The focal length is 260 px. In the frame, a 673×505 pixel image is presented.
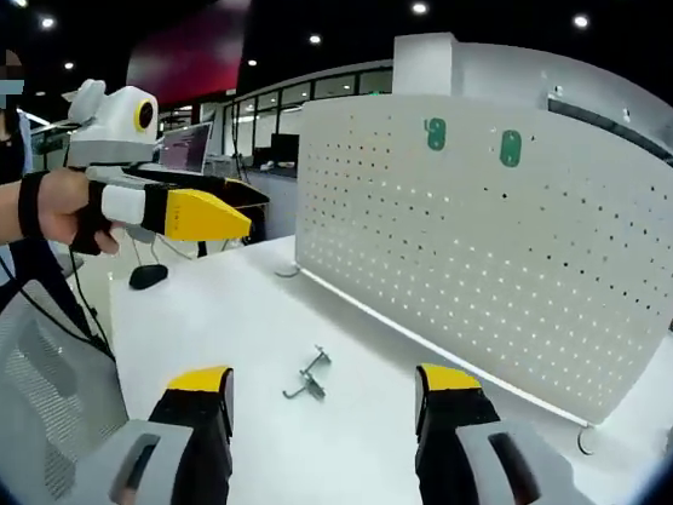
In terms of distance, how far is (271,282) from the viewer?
20.63 inches

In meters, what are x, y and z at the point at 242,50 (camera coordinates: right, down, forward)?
(-0.227, -0.509, 0.460)

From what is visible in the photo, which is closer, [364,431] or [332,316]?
[364,431]

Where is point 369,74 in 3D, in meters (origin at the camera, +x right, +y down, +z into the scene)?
(0.555, -2.762, 3.264)

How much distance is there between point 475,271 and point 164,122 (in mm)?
6116

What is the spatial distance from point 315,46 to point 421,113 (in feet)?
13.86

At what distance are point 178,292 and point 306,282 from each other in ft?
0.89

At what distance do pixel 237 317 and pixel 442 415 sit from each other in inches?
15.70

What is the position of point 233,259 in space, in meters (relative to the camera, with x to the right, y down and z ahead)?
(-0.257, 0.019, 0.600)

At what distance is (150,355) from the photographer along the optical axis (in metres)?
0.28

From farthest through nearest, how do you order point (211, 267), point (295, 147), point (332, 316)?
point (295, 147)
point (211, 267)
point (332, 316)

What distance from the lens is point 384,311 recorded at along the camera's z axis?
17.08 inches

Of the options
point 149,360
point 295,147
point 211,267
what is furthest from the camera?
point 295,147

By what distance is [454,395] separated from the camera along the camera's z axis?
7.2 centimetres

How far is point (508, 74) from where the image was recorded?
1.68m

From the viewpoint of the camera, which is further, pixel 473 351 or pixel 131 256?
pixel 131 256

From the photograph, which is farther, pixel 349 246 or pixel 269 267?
pixel 269 267

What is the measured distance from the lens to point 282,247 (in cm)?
70.2

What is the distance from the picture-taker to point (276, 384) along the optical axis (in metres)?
0.29

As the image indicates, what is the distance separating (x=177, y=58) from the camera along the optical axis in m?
0.49

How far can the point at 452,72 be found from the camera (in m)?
1.92

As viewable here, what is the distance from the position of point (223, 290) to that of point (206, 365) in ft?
0.67

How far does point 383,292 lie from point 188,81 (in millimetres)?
754
